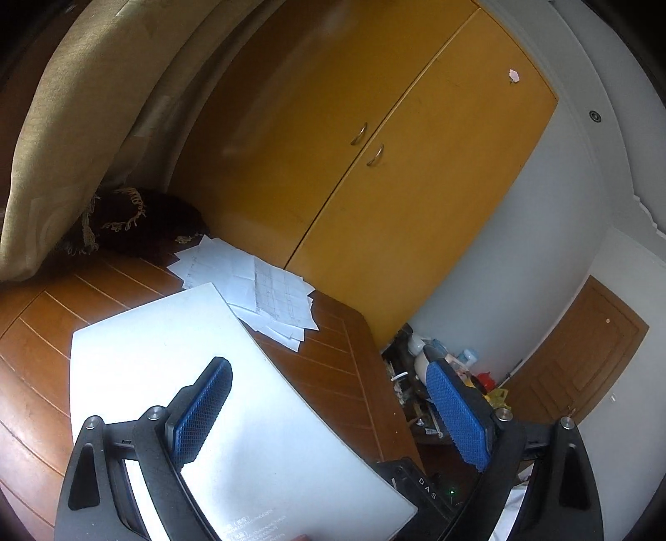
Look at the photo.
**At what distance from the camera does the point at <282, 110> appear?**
~48.8 cm

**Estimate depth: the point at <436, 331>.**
~160.2 cm

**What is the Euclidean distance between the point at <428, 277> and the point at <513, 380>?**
~174.1 cm

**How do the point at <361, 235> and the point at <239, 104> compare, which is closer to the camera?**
the point at <239, 104>

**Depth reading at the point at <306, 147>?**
~54.1 cm

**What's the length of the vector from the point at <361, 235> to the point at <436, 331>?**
~121.6 cm

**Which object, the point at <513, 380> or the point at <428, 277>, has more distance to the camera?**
the point at <513, 380>

